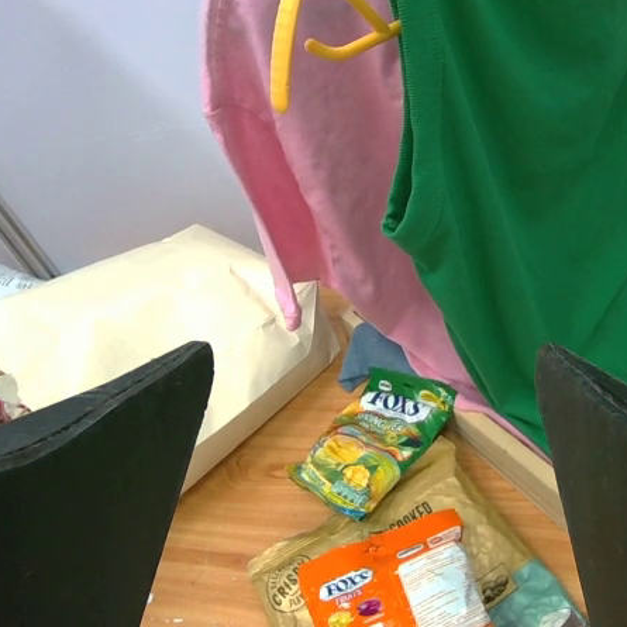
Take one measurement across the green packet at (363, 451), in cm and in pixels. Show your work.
Real size ≈ 15.1 cm
Opposite edges: (322, 499), (425, 379)
Size in the image = √((425 - 322)² + (499 - 379)²) = 158 px
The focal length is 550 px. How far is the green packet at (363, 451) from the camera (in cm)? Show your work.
Depth = focal length · real size / size in the image = 550 · 15.1 / 158 = 52.6 cm
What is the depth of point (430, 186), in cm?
31.7
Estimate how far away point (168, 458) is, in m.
0.122
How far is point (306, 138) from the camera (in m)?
0.397
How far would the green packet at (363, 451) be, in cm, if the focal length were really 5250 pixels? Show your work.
Depth = focal length · real size / size in the image = 5250 · 15.1 / 158 = 501.7 cm
